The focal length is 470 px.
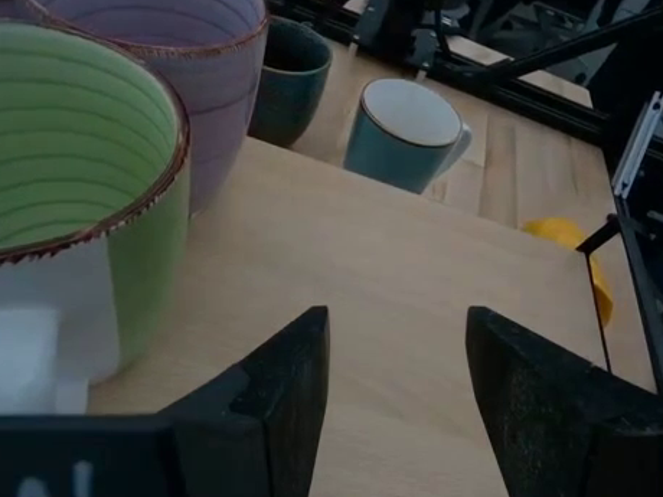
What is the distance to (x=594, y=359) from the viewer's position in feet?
0.821

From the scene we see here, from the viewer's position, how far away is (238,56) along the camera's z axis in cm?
16.7

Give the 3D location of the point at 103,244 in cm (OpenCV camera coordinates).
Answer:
(-5.1, -0.1, 10.8)

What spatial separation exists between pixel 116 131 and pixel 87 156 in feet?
0.061

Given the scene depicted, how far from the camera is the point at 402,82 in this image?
0.434 m

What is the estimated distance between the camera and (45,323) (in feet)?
0.360

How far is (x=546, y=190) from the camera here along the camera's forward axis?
59.8 cm

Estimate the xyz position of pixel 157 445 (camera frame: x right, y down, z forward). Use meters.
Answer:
(-0.013, 0.015, 0.035)

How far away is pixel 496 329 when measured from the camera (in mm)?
89

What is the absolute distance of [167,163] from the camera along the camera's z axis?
0.121 m

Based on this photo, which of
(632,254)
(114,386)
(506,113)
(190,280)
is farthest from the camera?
(506,113)

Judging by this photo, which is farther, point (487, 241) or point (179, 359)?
point (487, 241)

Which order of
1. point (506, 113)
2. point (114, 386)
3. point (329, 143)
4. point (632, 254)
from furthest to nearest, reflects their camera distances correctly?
point (506, 113) > point (329, 143) > point (632, 254) > point (114, 386)

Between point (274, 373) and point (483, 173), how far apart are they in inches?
22.15

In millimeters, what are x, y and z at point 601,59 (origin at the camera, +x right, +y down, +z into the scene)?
(498, -348, 824)

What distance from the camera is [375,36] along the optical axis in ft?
2.250

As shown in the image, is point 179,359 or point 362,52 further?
point 362,52

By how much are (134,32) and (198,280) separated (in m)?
0.118

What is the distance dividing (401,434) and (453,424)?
0.026m

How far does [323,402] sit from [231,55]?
4.88 inches

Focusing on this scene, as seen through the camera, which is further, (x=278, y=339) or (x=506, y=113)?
(x=506, y=113)

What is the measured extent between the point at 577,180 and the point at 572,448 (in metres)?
0.662

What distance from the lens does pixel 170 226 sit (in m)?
0.132
